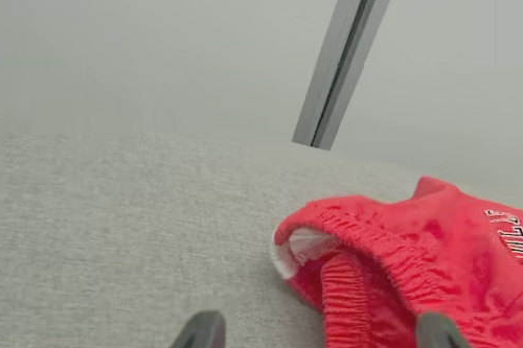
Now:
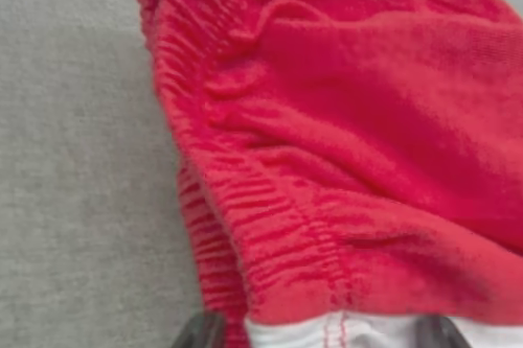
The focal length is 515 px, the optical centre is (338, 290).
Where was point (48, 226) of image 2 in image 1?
[169, 310]
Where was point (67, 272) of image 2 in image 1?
[176, 334]
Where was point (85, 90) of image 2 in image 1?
[198, 238]
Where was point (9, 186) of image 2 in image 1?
[152, 287]
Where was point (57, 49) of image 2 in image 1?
[185, 213]
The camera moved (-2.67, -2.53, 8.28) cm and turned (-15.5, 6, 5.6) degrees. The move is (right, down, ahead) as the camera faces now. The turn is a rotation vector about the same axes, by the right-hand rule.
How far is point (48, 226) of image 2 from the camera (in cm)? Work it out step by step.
In image 1: (169, 310)
Lens distortion: small
Without the rotation = (169, 310) rotated by (15.5, -6, -5.6) degrees = (98, 187)
Disparity in x = 98 - 48 = 50 px
Pixels from centre = 98 - 338 = -240 px
Depth = (focal length · move right - pixels from centre · move ahead) / disparity = (515 · (-2.67) - (-240) · 8.28) / 50 = (-1375.05 - (-1987.2)) / 50 = 612.15 / 50 = 12.2 cm
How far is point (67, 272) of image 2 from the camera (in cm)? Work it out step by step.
In image 1: (176, 334)
Lens distortion: small
Without the rotation = (176, 334) rotated by (15.5, -6, -5.6) degrees = (111, 212)
Disparity in y = 212 - 272 = -60 px
Pixels from centre = 212 - 290 = -78 px
Depth = (focal length · move down - pixels from centre · move ahead) / disparity = (515 · (-2.53) - (-78) · 8.28) / (-60) = (-1302.95 - (-645.84)) / (-60) = -657.11 / (-60) = 11.0 cm
